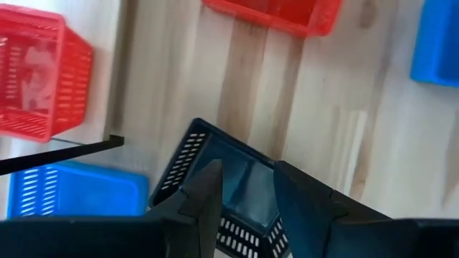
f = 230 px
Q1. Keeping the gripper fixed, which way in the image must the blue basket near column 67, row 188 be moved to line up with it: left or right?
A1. right

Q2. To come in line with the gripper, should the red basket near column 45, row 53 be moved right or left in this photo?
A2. right

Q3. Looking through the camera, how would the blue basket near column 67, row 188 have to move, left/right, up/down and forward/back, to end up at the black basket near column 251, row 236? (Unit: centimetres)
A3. right: 25.2; down: 5.1; back: 3.2

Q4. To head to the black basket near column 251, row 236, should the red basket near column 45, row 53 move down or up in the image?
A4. down

